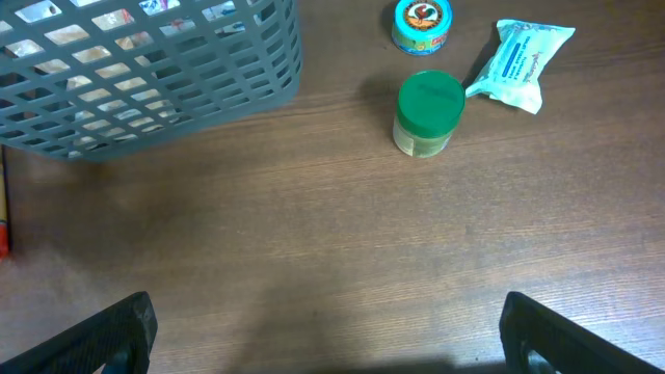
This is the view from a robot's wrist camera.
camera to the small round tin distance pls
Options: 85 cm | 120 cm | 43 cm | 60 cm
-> 43 cm
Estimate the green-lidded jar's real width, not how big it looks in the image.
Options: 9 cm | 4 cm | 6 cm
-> 6 cm
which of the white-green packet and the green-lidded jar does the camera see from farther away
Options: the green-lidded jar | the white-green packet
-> the white-green packet
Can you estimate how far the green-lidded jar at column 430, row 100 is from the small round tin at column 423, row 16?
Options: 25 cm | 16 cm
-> 16 cm
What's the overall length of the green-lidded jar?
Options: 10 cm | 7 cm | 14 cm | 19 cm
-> 10 cm
